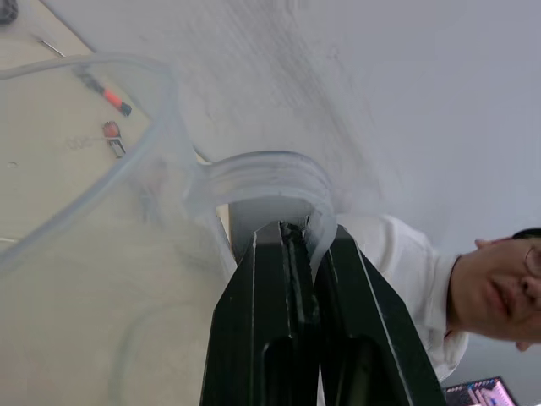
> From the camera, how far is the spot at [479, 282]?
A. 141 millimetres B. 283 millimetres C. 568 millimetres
C
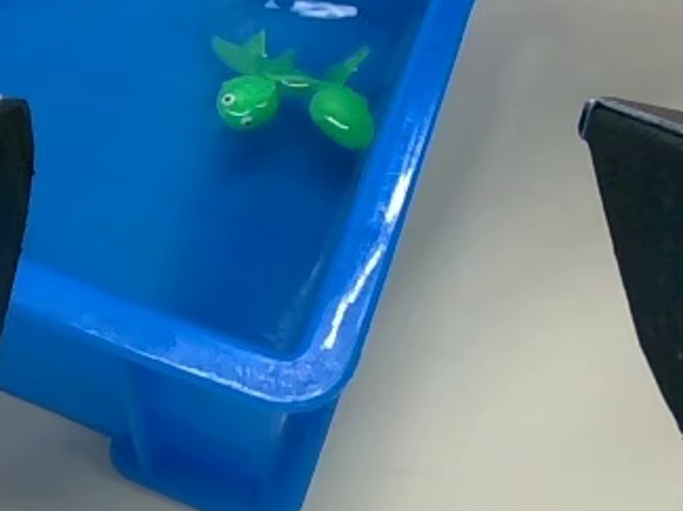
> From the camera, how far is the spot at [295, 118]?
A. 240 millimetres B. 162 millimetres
A
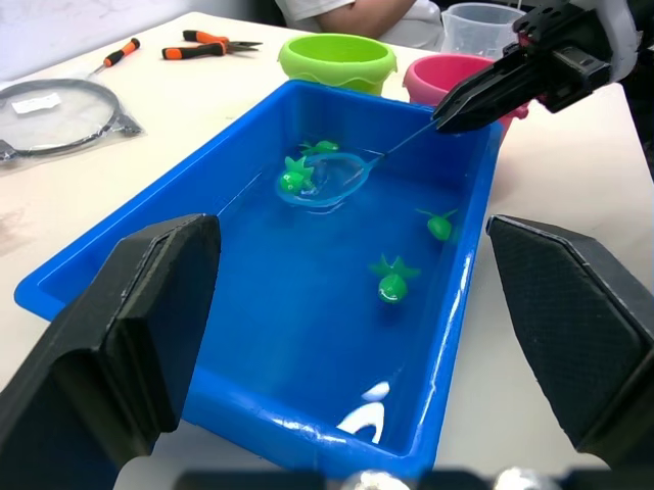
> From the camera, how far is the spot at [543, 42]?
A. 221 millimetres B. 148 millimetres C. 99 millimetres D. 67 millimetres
A
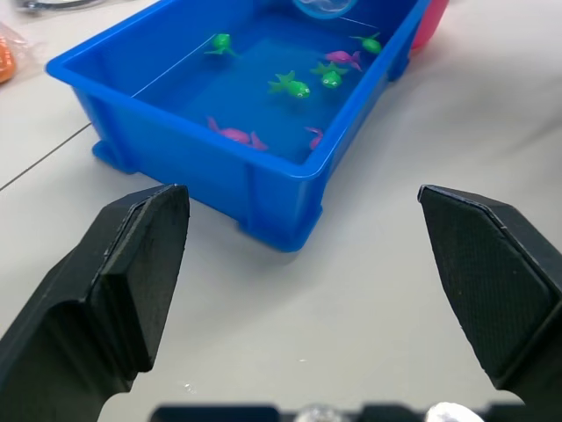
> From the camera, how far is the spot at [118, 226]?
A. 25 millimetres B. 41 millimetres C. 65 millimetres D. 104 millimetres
C
